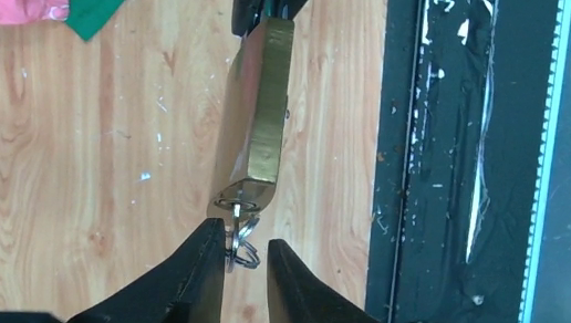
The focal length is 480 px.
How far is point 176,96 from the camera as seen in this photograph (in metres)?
0.461

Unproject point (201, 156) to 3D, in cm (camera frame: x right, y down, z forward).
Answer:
(-8.3, -0.5, 46.6)

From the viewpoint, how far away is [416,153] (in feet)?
1.537

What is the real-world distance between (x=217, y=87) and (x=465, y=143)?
0.788 feet

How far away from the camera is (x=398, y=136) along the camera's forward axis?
0.471 meters

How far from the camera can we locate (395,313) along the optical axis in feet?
1.576

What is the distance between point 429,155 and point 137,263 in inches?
12.09

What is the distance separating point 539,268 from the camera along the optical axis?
47.3 cm

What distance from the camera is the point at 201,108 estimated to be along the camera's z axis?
46.4 cm

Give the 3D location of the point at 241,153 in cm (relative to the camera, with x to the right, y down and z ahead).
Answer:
(-1.2, -0.2, 12.9)

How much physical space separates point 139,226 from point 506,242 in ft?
1.168

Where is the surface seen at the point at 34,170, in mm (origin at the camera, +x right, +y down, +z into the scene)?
(-257, 9, 464)

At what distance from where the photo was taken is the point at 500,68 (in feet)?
1.513

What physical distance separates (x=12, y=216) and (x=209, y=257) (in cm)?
43.3

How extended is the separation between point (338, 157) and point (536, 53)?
200 millimetres

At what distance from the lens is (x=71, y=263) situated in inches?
18.55

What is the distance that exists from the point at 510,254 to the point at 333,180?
0.598ft

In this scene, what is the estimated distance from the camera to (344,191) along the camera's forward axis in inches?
18.50
